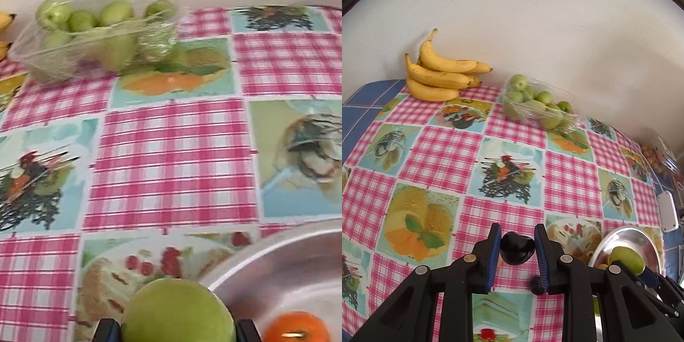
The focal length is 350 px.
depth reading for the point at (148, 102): 0.311 m.
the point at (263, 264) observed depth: 0.173 m.
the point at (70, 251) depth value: 0.231 m.
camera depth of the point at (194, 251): 0.214 m.
